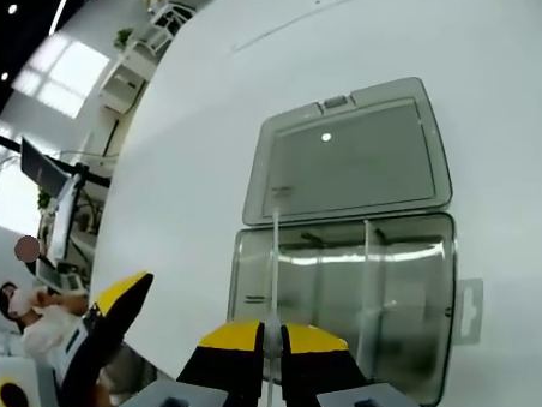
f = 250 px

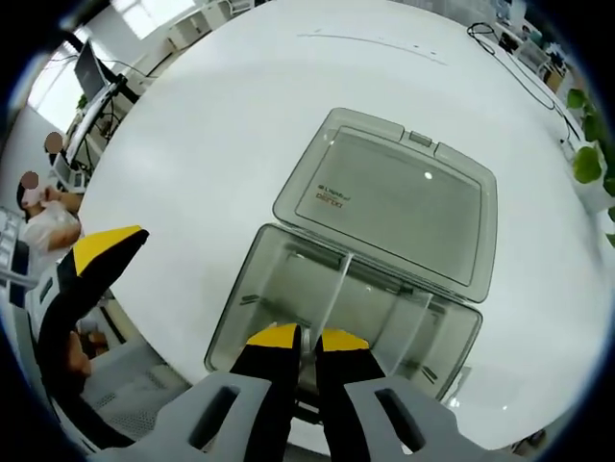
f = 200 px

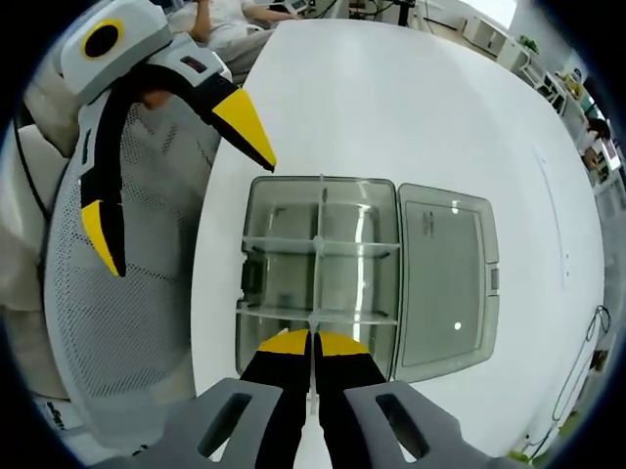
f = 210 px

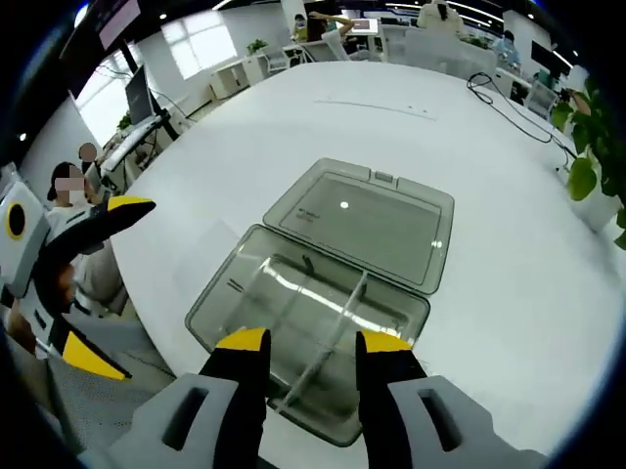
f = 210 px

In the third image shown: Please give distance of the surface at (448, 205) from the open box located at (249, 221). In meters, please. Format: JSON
{"estimate_m": 0.2}
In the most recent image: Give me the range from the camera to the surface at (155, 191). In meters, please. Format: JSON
{"estimate_m": 0.4}
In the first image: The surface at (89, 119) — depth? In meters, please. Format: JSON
{"estimate_m": 3.6}
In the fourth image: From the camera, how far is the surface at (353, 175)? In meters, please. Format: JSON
{"estimate_m": 0.2}
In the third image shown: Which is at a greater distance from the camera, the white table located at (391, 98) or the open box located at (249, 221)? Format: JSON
{"estimate": "white table"}
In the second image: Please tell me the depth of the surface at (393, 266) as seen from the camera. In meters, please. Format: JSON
{"estimate_m": 0.1}
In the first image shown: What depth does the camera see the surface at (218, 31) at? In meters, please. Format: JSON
{"estimate_m": 0.6}
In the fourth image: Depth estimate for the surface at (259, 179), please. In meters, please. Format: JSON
{"estimate_m": 0.3}
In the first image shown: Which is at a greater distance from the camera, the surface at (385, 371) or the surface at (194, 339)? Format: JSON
{"estimate": "surface at (194, 339)"}
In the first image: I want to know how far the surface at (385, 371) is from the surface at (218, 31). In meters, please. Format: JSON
{"estimate_m": 0.8}
